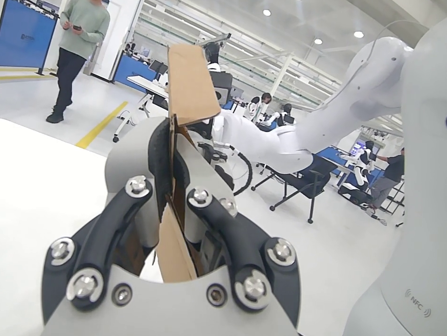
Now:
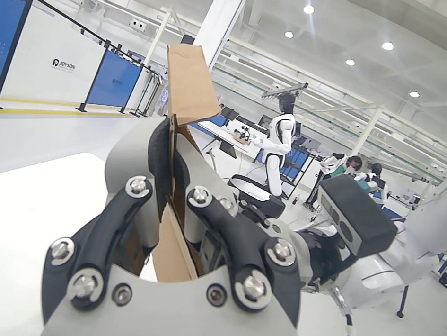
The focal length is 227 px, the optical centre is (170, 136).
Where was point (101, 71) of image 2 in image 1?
[4, 24]
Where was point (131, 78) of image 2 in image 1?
[44, 33]
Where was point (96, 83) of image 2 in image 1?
[0, 40]
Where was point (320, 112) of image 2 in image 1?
[242, 62]
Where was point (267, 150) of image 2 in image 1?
hidden
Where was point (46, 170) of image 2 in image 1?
out of view
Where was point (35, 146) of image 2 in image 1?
out of view
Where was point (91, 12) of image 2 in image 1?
out of view
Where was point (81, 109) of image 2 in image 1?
out of view
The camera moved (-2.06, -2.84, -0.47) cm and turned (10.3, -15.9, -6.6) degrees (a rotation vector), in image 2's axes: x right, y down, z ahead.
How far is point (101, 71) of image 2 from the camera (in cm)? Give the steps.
Same point in image 1: (4, 24)
Lens distortion: too large to triangulate
Depth ~ 372.5 cm
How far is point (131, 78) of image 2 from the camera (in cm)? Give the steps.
Same point in image 1: (44, 33)
Lens distortion: small
Corrected for the turn = (44, 33) rotated by (-10.3, 15.9, 6.6) degrees = (130, 78)
Shift in x = 130 - 131 = -1 px, too small to triangulate
Depth ~ 470.3 cm
